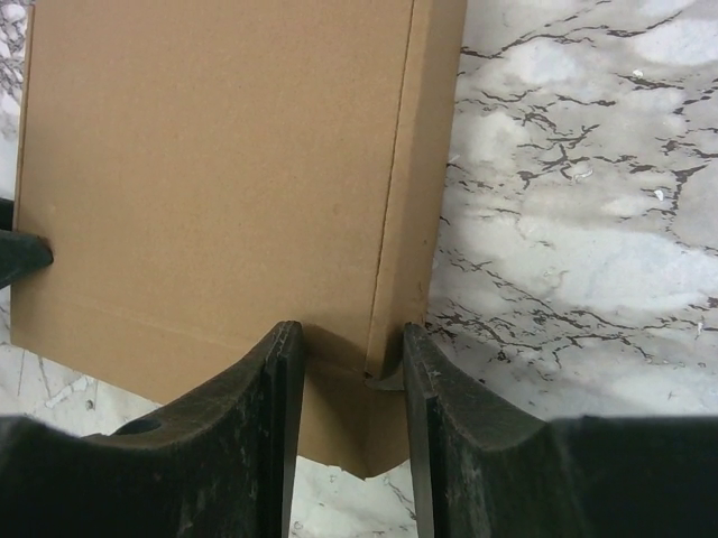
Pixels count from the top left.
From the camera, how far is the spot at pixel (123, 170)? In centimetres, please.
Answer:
Approximately 19.2 cm
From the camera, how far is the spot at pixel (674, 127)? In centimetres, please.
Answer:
Approximately 13.1 cm
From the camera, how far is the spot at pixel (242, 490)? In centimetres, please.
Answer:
Approximately 7.9 cm
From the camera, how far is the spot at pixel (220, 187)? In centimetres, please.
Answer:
Approximately 16.7 cm
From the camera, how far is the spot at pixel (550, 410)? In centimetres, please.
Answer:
Approximately 14.5 cm
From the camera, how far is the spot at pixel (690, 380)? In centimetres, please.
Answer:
Approximately 12.8 cm
